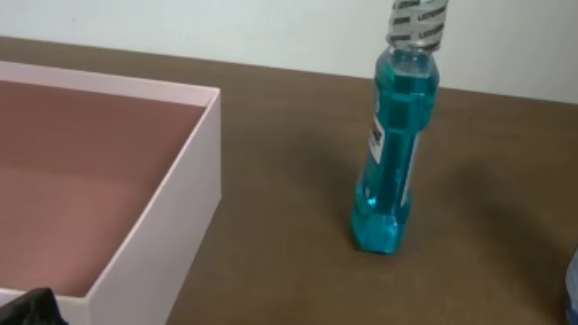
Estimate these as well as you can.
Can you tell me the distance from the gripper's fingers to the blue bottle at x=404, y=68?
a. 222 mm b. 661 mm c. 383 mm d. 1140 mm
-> a. 222 mm
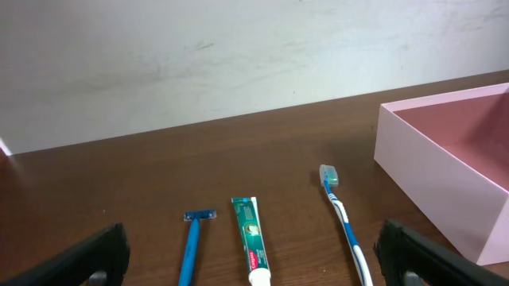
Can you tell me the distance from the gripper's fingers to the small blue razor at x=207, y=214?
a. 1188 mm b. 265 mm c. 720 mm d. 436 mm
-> b. 265 mm
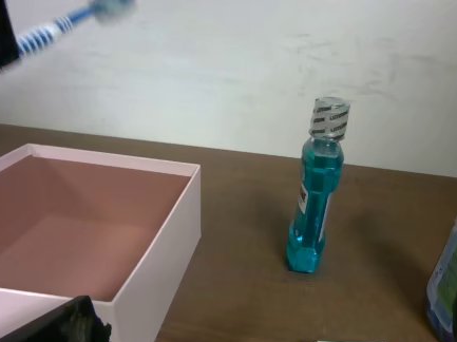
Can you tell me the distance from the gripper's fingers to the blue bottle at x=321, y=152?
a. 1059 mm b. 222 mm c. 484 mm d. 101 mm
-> b. 222 mm
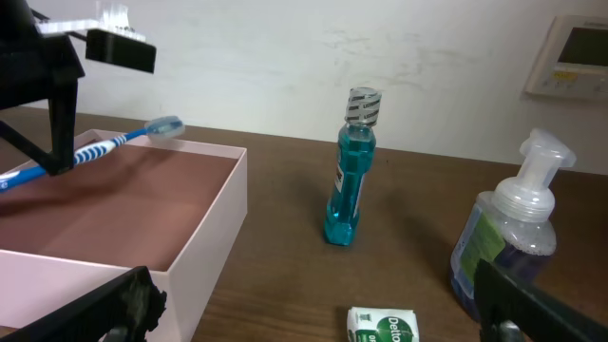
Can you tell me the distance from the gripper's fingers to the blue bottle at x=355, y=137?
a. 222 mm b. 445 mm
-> a. 222 mm
